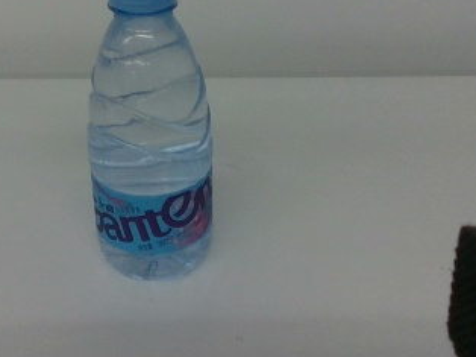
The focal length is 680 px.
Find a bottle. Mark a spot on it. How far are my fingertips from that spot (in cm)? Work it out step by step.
Where the fingertips would meet: pixel (215, 310), depth ~ 11.9 cm
Bottle: pixel (150, 149), depth ~ 31.9 cm
Forward = object depth - fingertip depth = 31.9 - 11.9 = 20.0 cm
Right of the fingertips ~ -1.8 cm
Down from the fingertips ~ -2.1 cm
Total distance = sqrt(forward**2 + right**2 + down**2) = sqrt(20.0**2 + (-1.8)**2 + (-2.1)**2) = 20.2 cm
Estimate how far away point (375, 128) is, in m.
0.51
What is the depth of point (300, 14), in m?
0.60
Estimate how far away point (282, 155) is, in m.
0.48
